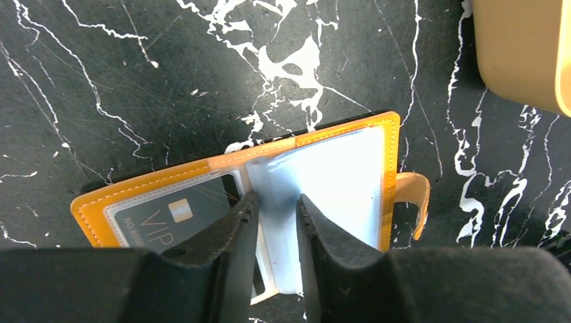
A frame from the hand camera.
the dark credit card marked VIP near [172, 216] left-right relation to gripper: left
